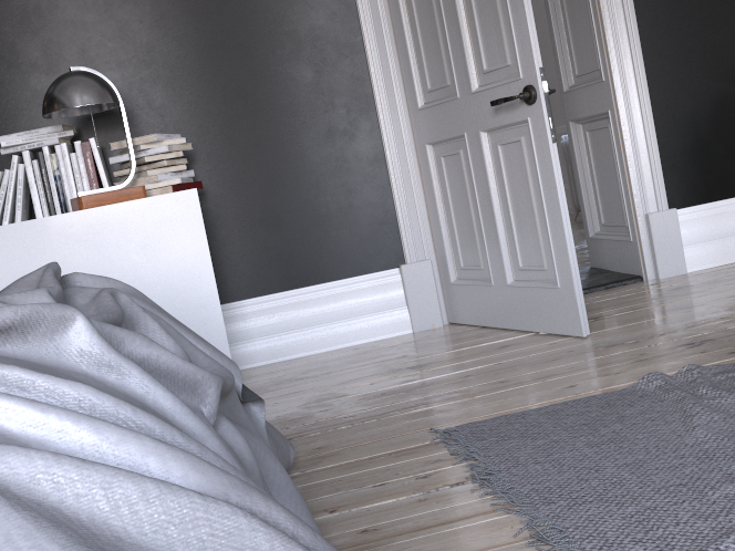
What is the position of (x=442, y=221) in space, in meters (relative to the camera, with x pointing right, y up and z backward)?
(0.36, 0.26, -4.76)

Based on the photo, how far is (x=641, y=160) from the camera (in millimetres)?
5041

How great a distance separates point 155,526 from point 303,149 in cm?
383

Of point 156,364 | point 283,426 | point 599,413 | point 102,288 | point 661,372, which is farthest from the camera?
point 283,426

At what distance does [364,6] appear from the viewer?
4.71 meters

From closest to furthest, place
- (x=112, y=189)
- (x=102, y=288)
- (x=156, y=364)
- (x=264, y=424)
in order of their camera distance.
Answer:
(x=156, y=364) < (x=102, y=288) < (x=264, y=424) < (x=112, y=189)

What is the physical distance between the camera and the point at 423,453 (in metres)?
2.80

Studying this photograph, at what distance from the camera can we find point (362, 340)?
189 inches

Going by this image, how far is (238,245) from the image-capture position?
470 centimetres

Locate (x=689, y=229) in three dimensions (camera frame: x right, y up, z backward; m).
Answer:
(1.64, 0.24, -5.09)

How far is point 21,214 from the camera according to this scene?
4196 mm

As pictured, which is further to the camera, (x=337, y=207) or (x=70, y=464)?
(x=337, y=207)

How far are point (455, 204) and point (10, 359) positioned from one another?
3.34 m

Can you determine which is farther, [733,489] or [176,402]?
[733,489]

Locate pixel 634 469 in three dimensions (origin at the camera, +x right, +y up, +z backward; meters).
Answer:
(0.62, -0.45, -2.33)

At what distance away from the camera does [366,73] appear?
4759 millimetres

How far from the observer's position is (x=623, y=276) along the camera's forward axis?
17.1 ft

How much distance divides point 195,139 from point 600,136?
2216 mm

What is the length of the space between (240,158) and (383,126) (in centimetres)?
71

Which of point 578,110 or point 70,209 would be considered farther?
point 578,110

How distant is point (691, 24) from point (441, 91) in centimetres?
147

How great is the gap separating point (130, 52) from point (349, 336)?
5.61 feet

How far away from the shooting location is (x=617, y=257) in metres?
5.39
